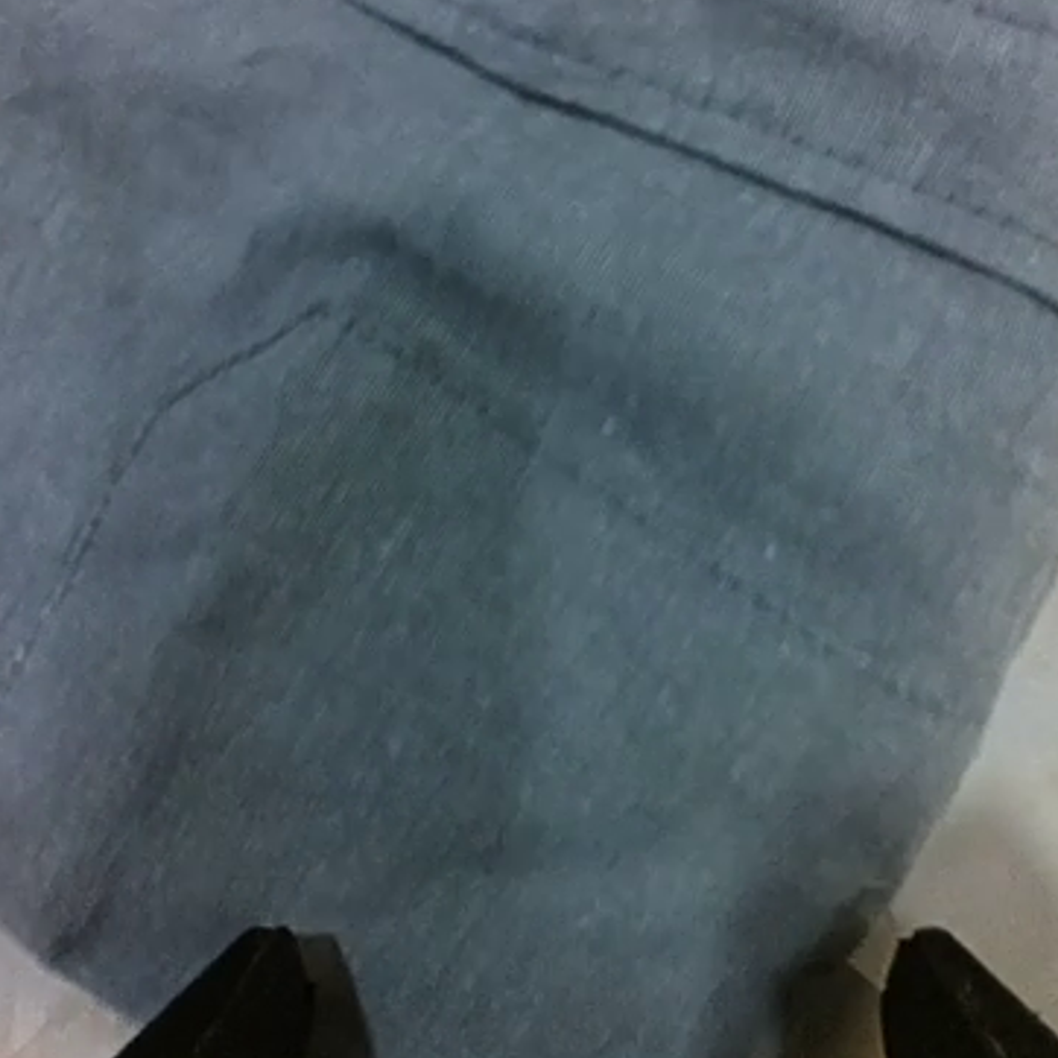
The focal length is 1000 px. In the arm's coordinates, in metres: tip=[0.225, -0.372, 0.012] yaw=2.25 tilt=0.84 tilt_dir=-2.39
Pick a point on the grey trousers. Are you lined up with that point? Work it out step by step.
Grey trousers: pixel (542, 521)
Spot straight below the gripper: (597, 988)
Gap right in the image: about -0.007 m
Gap up in the image: about 0.053 m
Image right, in the arm's axes = (cos(yaw), sin(yaw)) = (cos(2.25), sin(2.25)) = (-0.628, 0.778)
Image up, in the arm's axes = (-sin(yaw), cos(yaw)) = (-0.778, -0.628)
Move = gap right * image right + gap up * image up = -0.007 * (-0.628, 0.778) + 0.053 * (-0.778, -0.628) = (-0.037, -0.039) m
Goal = tip + move = (0.225, -0.372) + (-0.037, -0.039) = (0.188, -0.411) m
Distance to move = sqrt((-0.037)^2 + (-0.039)^2) = 0.054 m
Lined up (within 0.02 m)? 0.054 >= 0.02, so no
